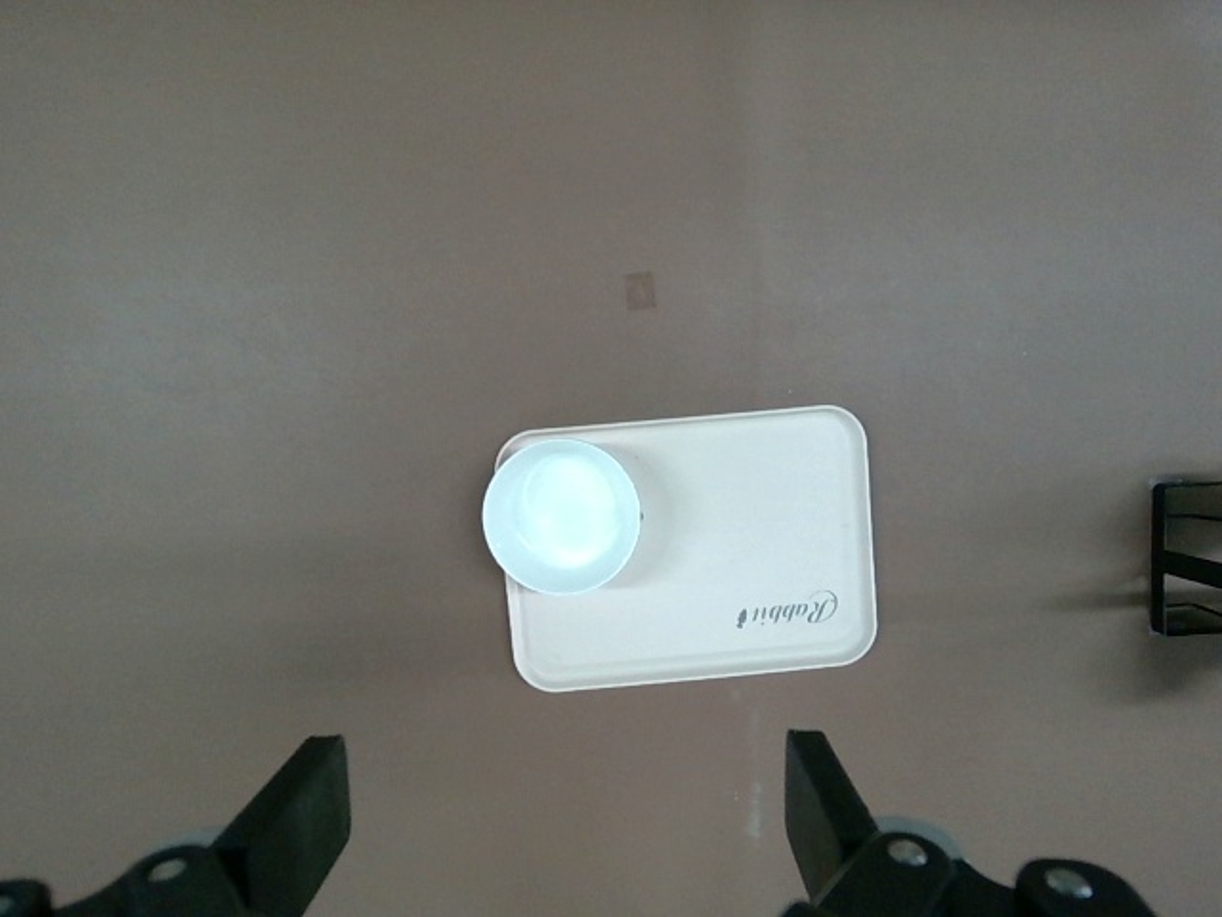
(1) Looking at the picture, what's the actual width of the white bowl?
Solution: about 12.1 cm
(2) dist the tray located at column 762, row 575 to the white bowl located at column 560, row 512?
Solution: about 17.8 cm
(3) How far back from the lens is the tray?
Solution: about 62.0 cm
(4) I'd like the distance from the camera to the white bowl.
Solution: about 59.4 cm
